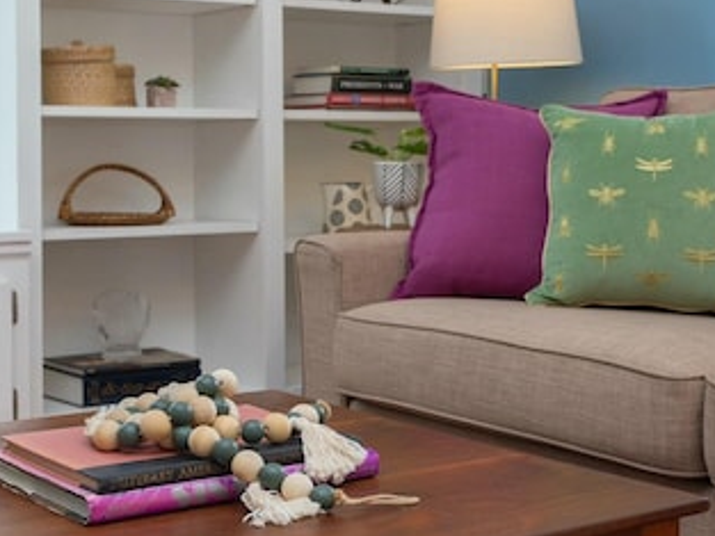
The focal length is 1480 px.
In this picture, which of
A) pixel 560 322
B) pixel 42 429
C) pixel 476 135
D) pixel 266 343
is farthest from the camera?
pixel 266 343

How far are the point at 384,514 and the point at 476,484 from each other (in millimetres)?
155

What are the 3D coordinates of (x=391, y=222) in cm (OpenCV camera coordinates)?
(9, -12, 372)

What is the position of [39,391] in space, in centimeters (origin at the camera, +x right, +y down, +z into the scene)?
(-71, 28, 333)

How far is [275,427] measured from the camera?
1.65 m

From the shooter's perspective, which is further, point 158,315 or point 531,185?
point 158,315

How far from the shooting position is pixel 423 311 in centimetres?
276

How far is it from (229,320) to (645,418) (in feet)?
5.95

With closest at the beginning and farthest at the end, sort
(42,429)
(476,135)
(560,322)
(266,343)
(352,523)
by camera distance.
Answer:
(352,523) → (42,429) → (560,322) → (476,135) → (266,343)

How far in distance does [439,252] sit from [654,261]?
46cm

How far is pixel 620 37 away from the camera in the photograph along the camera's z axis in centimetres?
378

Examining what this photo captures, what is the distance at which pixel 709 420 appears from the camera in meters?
2.13

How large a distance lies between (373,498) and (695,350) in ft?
2.84

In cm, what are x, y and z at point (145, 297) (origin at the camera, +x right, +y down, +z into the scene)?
(-55, 8, 384)

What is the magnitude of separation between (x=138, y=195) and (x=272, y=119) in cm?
45

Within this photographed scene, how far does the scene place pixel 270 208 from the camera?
3.69 meters

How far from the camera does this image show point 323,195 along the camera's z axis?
4146 mm

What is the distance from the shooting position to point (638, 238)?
8.71 ft

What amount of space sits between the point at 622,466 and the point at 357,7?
1.87 m

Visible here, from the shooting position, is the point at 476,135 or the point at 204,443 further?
the point at 476,135

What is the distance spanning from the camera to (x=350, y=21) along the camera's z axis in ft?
13.7

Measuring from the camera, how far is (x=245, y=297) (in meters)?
3.77

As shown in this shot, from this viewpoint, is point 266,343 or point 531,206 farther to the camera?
point 266,343
